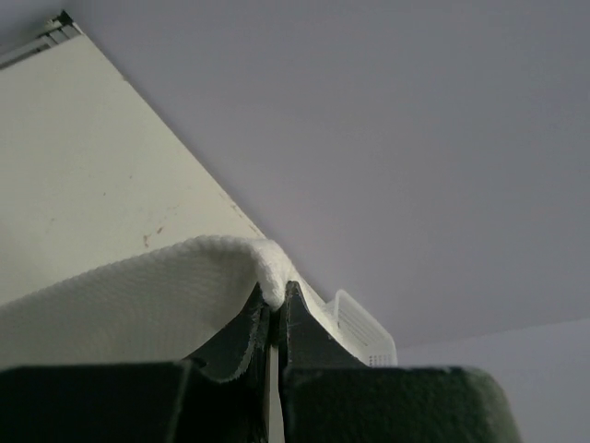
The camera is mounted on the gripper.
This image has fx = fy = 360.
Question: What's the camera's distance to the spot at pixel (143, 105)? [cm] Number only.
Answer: 68.1

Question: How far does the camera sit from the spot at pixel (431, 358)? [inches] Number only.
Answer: 42.3

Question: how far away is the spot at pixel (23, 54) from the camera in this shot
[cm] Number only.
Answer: 53.0

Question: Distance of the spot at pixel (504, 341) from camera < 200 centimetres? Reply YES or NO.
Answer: YES.

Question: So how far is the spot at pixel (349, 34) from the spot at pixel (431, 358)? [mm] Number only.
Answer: 925

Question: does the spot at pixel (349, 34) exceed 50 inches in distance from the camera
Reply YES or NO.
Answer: NO.

